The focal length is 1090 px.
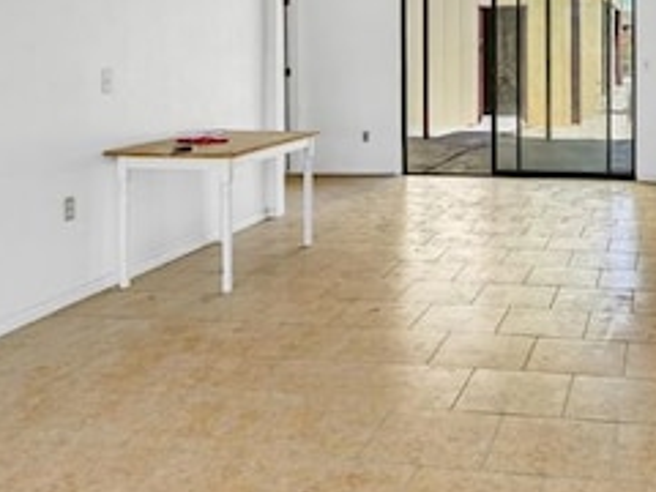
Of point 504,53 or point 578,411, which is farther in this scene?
point 504,53

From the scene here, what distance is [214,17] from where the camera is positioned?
6760 millimetres

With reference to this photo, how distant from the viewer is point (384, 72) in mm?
10339

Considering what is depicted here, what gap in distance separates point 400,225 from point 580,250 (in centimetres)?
147

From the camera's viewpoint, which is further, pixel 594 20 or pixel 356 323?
pixel 594 20

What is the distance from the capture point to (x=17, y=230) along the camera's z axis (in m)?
4.71

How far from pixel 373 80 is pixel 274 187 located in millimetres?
2897

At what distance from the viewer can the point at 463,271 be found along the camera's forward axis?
19.2 ft

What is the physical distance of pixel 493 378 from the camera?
395 cm

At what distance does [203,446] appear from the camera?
3.34 metres

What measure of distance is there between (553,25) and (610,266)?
484cm

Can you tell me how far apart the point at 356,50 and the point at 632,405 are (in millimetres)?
7221

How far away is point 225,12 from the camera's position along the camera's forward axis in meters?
6.94

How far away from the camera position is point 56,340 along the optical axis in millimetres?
4569

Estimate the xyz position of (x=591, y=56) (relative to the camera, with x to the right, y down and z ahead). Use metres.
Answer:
(2.56, -1.84, 10.32)

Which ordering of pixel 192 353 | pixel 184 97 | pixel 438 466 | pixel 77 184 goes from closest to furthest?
pixel 438 466 < pixel 192 353 < pixel 77 184 < pixel 184 97

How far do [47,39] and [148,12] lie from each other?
3.57 feet

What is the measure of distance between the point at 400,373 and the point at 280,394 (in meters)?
0.48

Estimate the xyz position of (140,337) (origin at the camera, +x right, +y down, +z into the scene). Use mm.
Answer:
(-770, 368, 4604)

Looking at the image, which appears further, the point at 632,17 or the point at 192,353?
the point at 632,17

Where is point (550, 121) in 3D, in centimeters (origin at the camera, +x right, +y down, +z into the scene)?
(220, -123, 1060)

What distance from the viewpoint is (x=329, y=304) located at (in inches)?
203

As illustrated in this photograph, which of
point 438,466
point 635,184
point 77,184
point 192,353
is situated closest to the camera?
point 438,466
